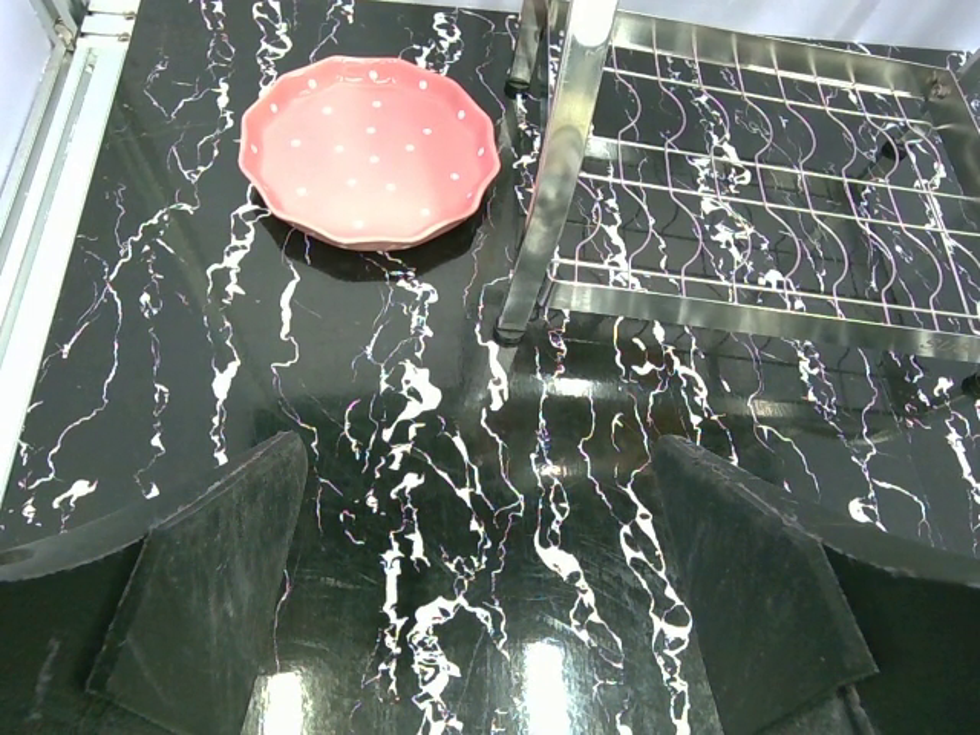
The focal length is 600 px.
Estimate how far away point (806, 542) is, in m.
0.08
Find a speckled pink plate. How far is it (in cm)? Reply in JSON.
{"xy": [365, 152], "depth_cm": 47.0}
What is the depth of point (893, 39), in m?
0.66
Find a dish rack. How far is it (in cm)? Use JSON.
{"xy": [777, 187], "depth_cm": 53.3}
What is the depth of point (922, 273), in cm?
51.1
